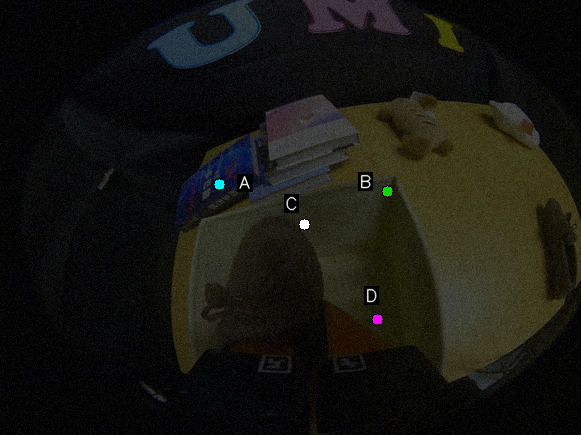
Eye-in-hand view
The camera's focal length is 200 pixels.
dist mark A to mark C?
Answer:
Approx. 272 mm.
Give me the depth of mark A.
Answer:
Approx. 406 mm.
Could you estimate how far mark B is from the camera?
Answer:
Approx. 162 mm.
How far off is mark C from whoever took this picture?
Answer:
Approx. 213 mm.
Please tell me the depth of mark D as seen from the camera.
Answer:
Approx. 217 mm.
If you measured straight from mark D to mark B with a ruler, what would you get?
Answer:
Approx. 199 mm.
